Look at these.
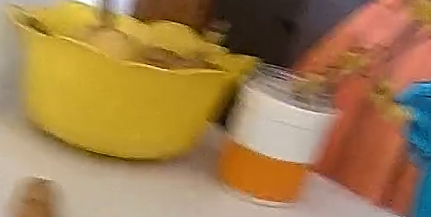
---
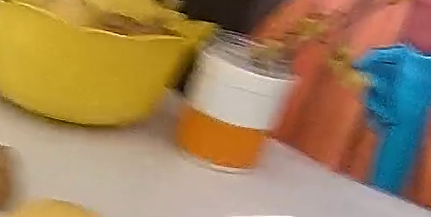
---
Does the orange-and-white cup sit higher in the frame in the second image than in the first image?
Yes

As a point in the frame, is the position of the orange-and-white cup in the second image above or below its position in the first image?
Above

